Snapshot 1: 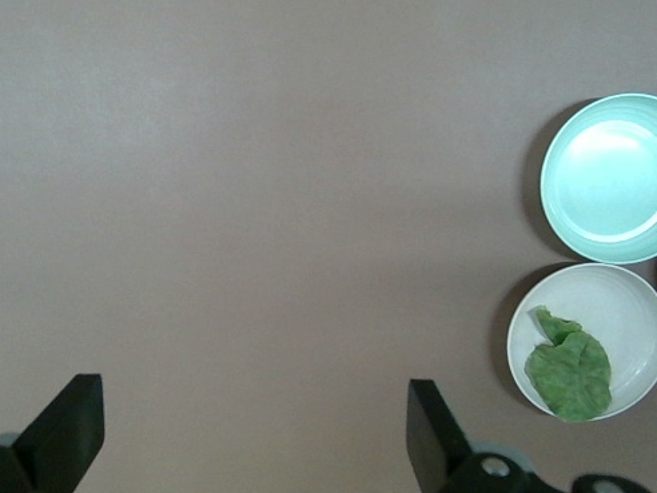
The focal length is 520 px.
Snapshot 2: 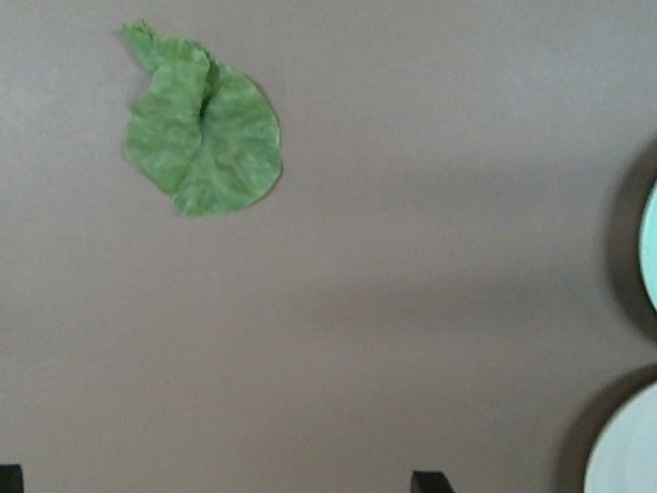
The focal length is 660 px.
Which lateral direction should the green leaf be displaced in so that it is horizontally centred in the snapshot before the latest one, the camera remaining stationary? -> Left.
